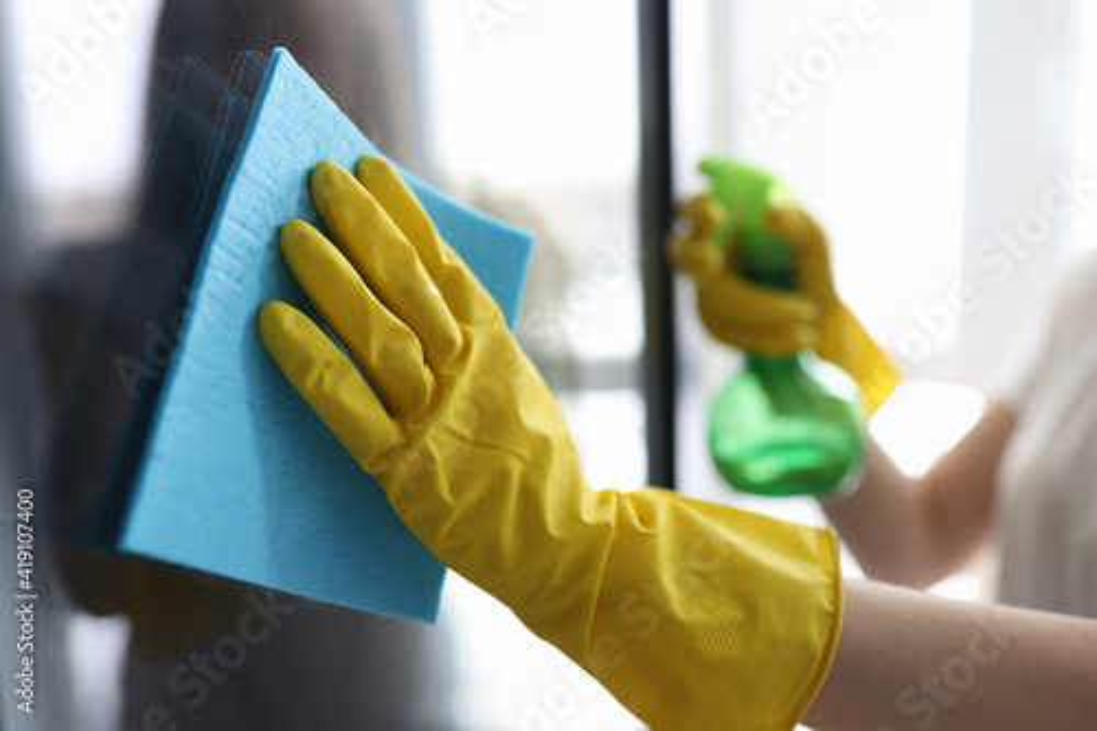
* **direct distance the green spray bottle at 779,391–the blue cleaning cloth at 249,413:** 35.4 centimetres
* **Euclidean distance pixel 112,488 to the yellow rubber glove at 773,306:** 39.8 centimetres
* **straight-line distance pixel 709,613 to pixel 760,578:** 2.6 centimetres
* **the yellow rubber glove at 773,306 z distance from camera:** 70.1 centimetres
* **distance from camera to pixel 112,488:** 43.8 centimetres
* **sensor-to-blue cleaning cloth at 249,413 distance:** 44.3 centimetres
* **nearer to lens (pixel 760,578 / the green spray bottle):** Pixel 760,578
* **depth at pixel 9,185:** 42.2 centimetres
